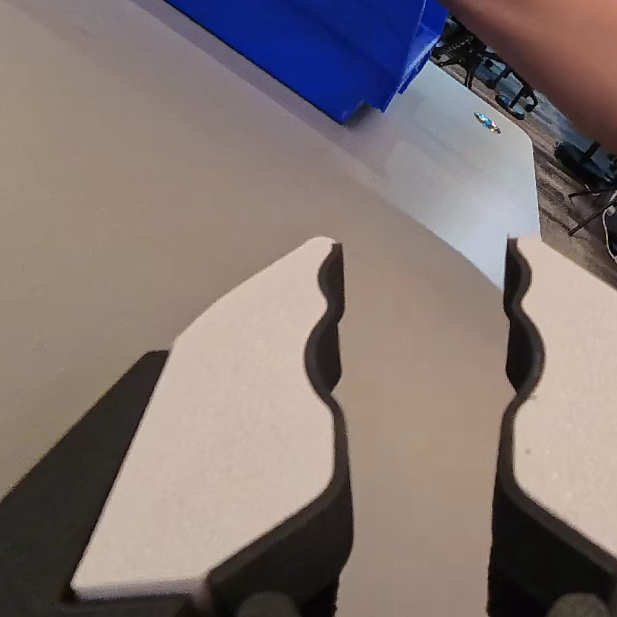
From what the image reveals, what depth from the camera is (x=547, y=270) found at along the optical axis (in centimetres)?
10.5

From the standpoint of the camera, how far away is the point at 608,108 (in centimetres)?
38.8

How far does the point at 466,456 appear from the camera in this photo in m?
0.241

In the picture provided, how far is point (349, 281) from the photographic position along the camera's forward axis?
290 millimetres

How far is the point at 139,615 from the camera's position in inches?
2.56

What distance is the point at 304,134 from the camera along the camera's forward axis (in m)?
0.374

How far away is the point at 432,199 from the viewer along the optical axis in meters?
0.403

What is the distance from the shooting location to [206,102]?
1.128ft

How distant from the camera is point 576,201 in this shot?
3197 millimetres
